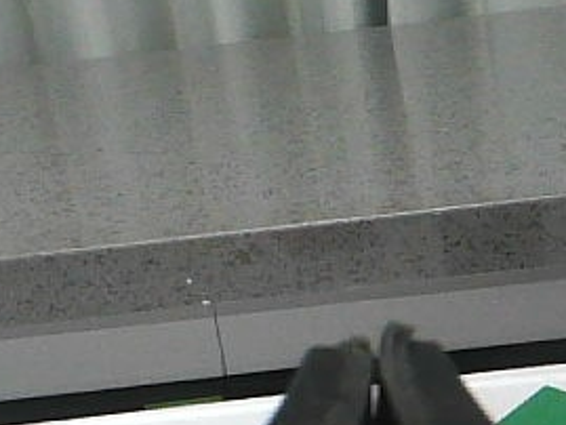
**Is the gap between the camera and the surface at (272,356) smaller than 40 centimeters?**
No.

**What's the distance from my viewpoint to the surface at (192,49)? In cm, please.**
111.8 centimeters.

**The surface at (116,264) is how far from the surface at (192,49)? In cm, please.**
Around 60.5 centimeters, point to point.

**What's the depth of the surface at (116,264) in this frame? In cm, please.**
Roughly 54.8 centimeters from the viewpoint.

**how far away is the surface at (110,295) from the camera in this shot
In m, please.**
About 0.555 meters from the camera.

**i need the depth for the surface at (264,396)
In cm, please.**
That's 58.0 centimeters.

